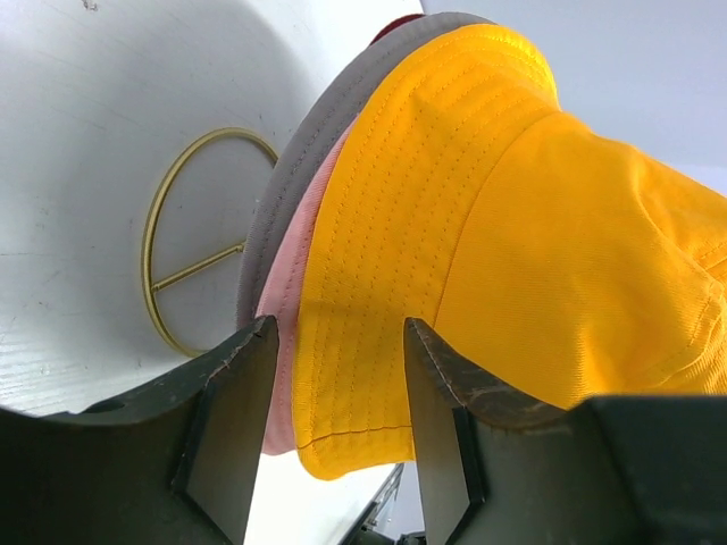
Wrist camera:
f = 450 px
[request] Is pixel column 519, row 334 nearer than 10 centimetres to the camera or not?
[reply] no
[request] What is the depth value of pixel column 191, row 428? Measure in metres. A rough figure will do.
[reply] about 0.08 metres
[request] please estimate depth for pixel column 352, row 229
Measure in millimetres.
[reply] about 155 millimetres
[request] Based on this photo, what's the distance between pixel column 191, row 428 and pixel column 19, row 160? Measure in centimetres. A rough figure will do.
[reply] about 14 centimetres
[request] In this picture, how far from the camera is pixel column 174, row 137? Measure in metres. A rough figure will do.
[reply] about 0.23 metres
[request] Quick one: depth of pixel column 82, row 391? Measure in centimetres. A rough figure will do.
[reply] about 20 centimetres
